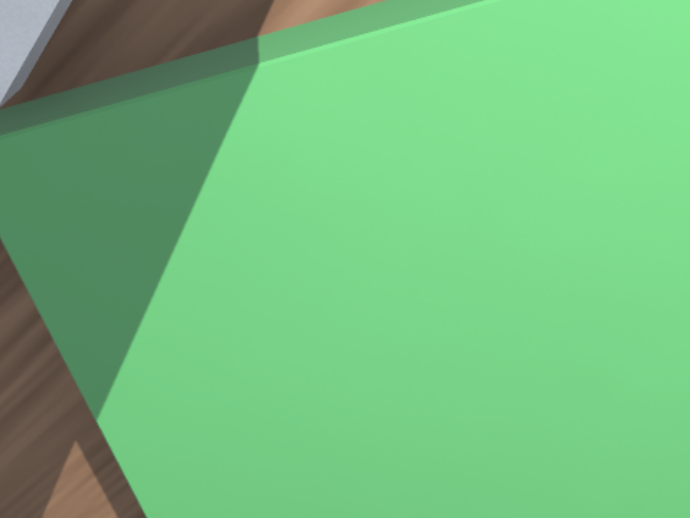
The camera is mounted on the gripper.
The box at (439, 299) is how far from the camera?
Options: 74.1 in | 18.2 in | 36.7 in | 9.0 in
9.0 in
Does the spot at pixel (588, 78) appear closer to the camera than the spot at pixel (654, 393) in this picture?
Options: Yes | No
Yes
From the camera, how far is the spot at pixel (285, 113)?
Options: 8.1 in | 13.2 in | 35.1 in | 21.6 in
8.1 in
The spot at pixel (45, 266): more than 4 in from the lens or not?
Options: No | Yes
Yes
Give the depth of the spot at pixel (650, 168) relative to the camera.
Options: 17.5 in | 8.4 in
8.4 in
